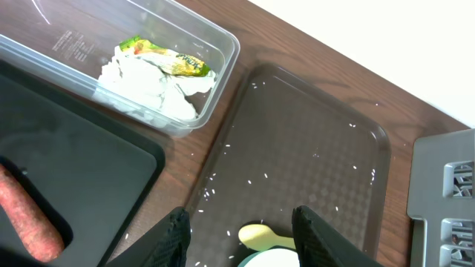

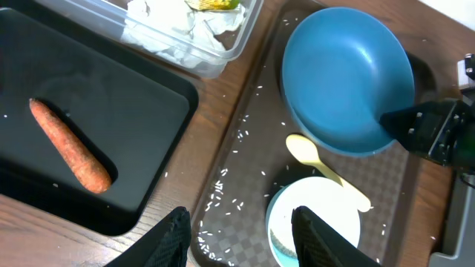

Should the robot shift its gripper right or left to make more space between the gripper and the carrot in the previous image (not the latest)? Right
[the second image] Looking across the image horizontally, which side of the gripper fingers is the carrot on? Left
